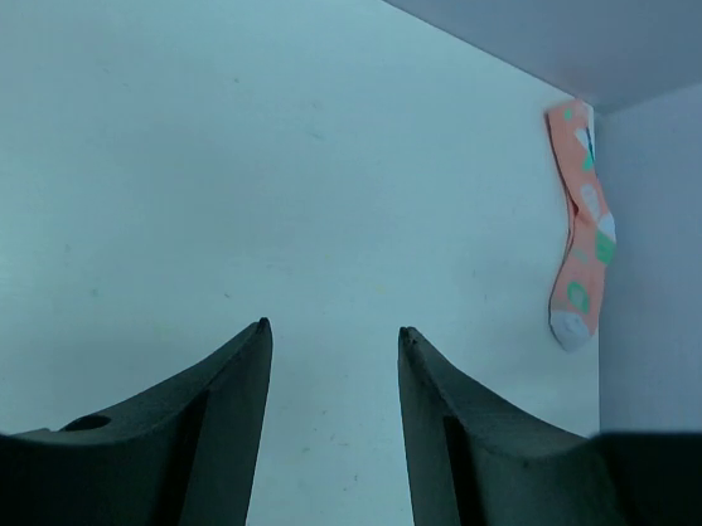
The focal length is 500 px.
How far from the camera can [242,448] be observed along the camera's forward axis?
11.2 cm

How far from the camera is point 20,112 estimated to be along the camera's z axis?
13.85 inches

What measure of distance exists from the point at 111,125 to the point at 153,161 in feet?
0.13

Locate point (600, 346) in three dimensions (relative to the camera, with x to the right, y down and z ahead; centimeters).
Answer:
(40.5, 13.6, 79.1)

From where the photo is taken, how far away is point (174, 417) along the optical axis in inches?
3.02

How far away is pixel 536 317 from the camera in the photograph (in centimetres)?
67.7

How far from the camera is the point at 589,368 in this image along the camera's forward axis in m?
0.74

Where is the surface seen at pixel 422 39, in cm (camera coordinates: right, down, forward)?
(8.5, -26.5, 58.9)

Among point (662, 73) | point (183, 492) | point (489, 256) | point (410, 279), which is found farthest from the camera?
point (662, 73)

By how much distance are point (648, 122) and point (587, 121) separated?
10.8 centimetres

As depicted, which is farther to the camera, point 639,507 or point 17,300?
point 17,300

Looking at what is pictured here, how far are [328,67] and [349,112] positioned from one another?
49 mm

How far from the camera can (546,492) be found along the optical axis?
4.4 centimetres

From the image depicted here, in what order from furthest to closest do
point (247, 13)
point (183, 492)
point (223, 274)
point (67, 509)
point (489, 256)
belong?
point (489, 256) > point (247, 13) > point (223, 274) > point (183, 492) > point (67, 509)

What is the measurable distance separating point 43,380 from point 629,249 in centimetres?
79.1

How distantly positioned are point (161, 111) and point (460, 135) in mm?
359

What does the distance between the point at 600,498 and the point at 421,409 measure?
2.62 inches

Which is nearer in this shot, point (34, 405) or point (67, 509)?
point (67, 509)

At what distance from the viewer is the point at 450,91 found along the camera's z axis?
610 mm

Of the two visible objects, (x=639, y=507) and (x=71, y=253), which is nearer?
(x=639, y=507)

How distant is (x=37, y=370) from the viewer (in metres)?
0.34

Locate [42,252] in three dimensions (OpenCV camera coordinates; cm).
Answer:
(-22.2, -0.8, 35.3)

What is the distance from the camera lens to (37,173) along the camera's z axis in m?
0.35
